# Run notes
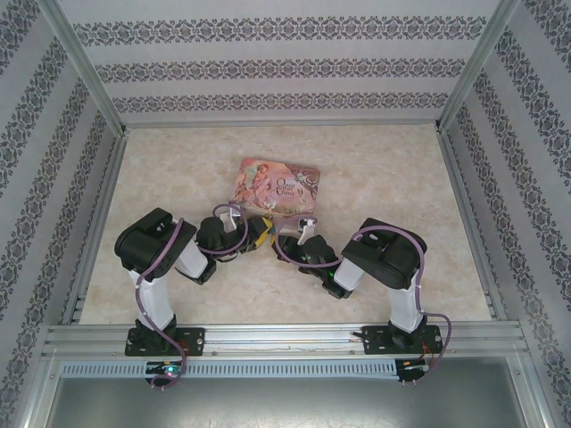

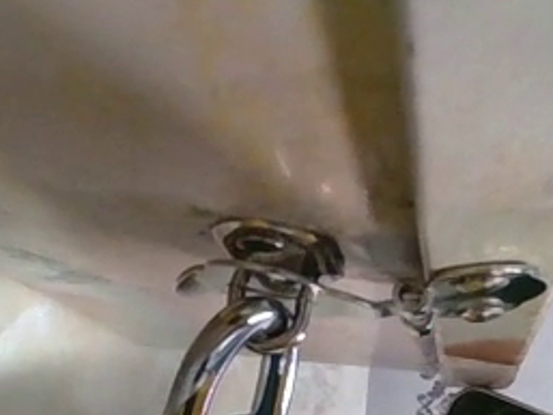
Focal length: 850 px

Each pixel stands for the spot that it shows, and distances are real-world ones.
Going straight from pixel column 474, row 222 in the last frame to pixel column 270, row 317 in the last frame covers 27 mm.
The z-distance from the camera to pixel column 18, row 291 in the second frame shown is 145 mm.
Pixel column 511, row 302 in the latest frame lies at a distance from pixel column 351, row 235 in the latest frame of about 20 mm.
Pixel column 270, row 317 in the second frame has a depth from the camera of 91 mm.
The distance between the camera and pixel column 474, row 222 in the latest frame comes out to 73 mm.
